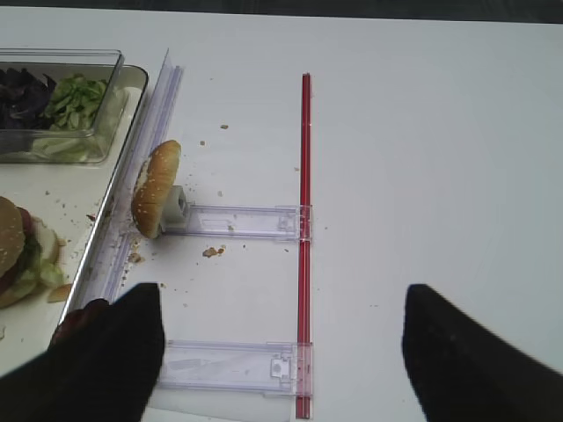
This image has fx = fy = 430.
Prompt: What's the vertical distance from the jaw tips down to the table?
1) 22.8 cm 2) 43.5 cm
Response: 1

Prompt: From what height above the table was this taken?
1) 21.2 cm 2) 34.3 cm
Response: 2

